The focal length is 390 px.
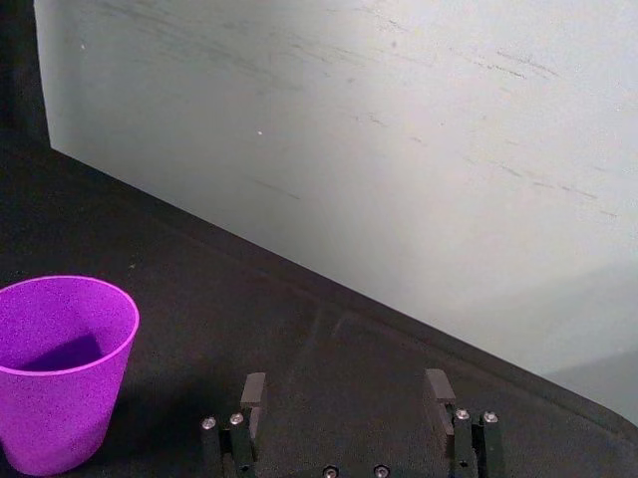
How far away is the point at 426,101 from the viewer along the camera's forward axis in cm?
60.7

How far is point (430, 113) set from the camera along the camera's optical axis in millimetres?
611

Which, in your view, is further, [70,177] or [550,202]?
[550,202]

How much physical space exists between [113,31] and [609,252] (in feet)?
3.093

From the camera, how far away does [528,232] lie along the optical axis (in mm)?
630

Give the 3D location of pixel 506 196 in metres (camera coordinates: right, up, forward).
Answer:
(0.300, 0.068, 0.621)

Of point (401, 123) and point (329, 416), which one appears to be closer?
point (329, 416)

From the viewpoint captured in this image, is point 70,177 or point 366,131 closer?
point 70,177

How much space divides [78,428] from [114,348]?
0.044 m

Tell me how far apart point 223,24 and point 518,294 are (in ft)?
2.245

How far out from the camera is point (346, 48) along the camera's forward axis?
2.020ft

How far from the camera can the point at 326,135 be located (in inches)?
26.60

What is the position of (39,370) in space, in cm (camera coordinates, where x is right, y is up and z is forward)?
(-15.2, -7.2, 21.1)

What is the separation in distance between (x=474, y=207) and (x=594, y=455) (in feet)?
1.296

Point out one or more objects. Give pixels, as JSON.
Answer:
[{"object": "cup", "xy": [61, 368]}]

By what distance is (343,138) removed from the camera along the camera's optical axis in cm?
66.8

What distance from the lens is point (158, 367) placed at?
0.898 ft

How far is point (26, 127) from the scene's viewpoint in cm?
74.3
